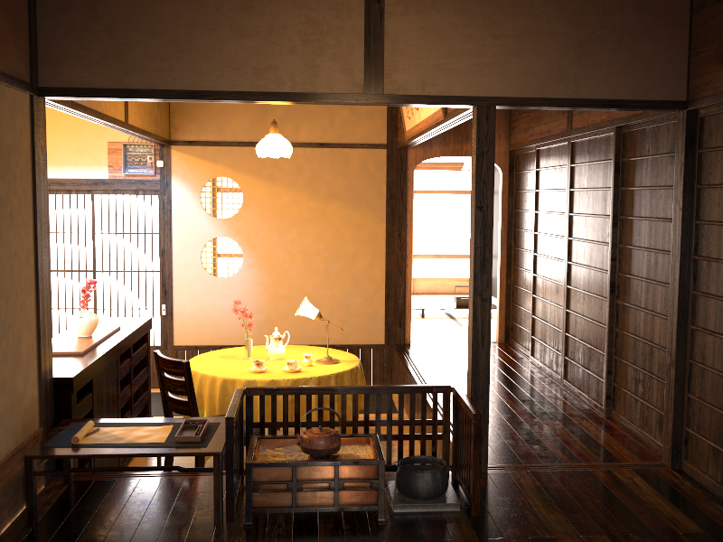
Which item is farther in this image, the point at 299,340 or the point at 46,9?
the point at 299,340

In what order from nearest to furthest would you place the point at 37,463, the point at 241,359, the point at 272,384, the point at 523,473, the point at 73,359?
1. the point at 37,463
2. the point at 523,473
3. the point at 73,359
4. the point at 272,384
5. the point at 241,359

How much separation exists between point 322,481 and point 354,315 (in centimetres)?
457

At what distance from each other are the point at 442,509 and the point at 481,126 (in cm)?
198

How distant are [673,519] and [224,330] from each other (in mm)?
5278

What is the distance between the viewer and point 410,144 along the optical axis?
24.2 feet

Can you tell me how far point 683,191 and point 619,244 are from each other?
107 cm

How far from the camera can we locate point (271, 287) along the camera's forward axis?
8151 mm

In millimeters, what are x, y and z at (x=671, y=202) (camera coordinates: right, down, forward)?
(1815, -400, 4655)

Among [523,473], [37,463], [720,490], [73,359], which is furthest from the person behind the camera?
[73,359]

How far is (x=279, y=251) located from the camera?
8.13 metres

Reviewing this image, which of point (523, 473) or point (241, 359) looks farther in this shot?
point (241, 359)

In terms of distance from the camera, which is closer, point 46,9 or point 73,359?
point 46,9

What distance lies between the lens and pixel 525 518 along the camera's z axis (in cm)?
379

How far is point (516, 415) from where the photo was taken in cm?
559

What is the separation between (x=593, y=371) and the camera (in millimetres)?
5812

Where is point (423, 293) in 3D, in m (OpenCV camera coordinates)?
(0.97, 0.35, 12.54)

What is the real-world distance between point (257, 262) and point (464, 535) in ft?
16.2

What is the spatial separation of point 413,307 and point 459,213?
6919 millimetres

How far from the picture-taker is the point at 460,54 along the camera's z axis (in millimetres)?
4215

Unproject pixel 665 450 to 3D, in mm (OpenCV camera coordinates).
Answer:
(1746, 1030, 4558)

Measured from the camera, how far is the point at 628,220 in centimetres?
528

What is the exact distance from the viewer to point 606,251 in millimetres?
5549
